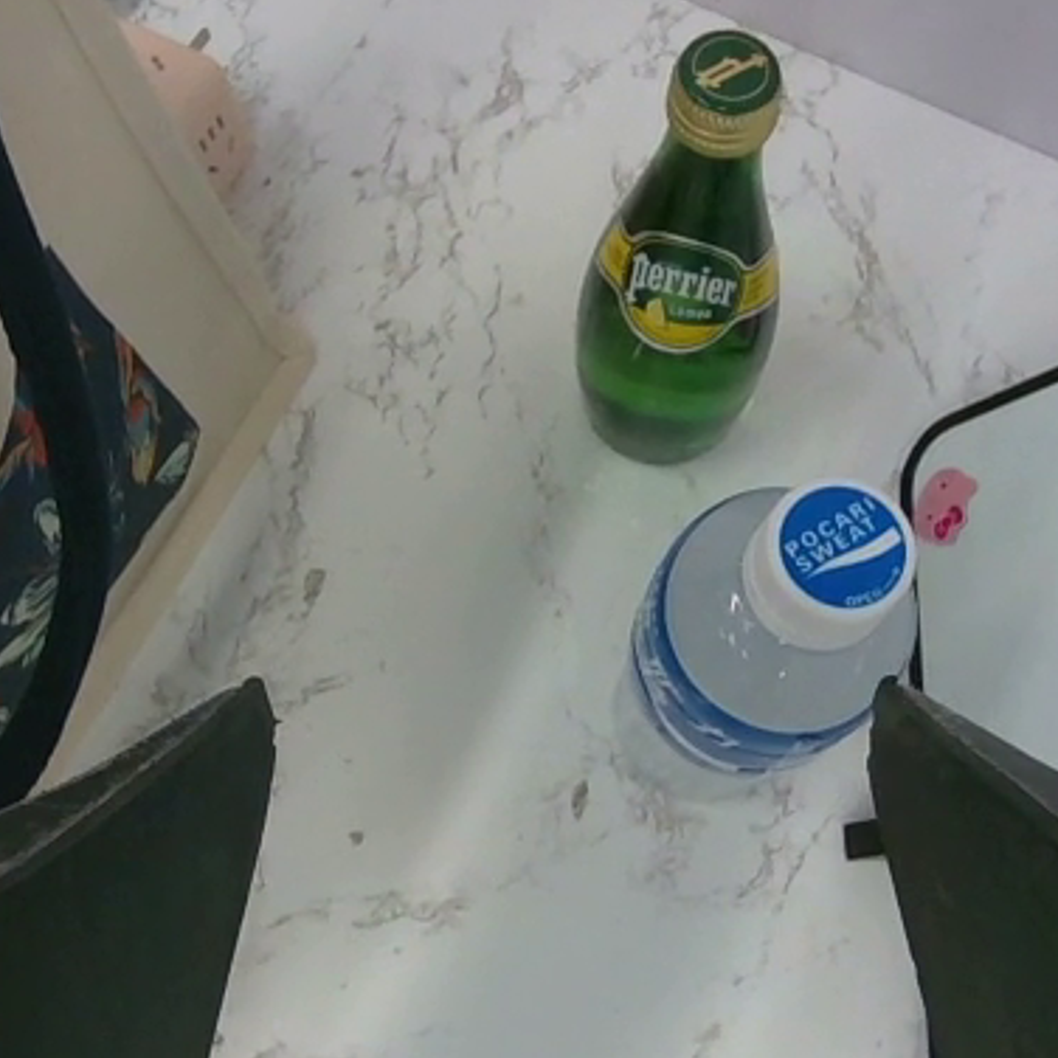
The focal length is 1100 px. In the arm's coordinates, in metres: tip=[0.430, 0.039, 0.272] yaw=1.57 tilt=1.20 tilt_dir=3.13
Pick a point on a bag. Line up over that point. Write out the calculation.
Bag: at (21, 336)
Where the gripper would land: (546, 867)
Offset right in the image ~ -0.112 m
Offset up in the image ~ 0.092 m
Image right, in the arm's axes = (cos(yaw), sin(yaw)) = (cos(1.57), sin(1.57)) = (0.001, 1.000)
Image up, in the arm's axes = (-sin(yaw), cos(yaw)) = (-1.000, 0.001)
Move = offset right * image right + offset up * image up = -0.112 * (0.001, 1.000) + 0.092 * (-1.000, 0.001) = (-0.092, -0.112) m
New position = tip + move = (0.430, 0.039) + (-0.092, -0.112) = (0.338, -0.073) m
Distance to move = sqrt((-0.092)**2 + (-0.112)**2) = 0.145 m
Lined up already (within 0.02 m)? 0.145 >= 0.02, so no
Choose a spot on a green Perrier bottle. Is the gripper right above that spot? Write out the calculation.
Green Perrier bottle: at (679, 294)
Where the gripper would land: (546, 867)
Offset right in the image ~ 0.037 m
Offset up in the image ~ 0.153 m
Image right, in the arm's axes = (cos(yaw), sin(yaw)) = (cos(1.57), sin(1.57)) = (0.001, 1.000)
Image up, in the arm's axes = (-sin(yaw), cos(yaw)) = (-1.000, 0.001)
Move = offset right * image right + offset up * image up = 0.037 * (0.001, 1.000) + 0.153 * (-1.000, 0.001) = (-0.153, 0.037) m
New position = tip + move = (0.430, 0.039) + (-0.153, 0.037) = (0.277, 0.076) m
Distance to move = sqrt((-0.153)**2 + 0.037**2) = 0.157 m
Lined up (within 0.02 m)? 0.157 >= 0.02, so no
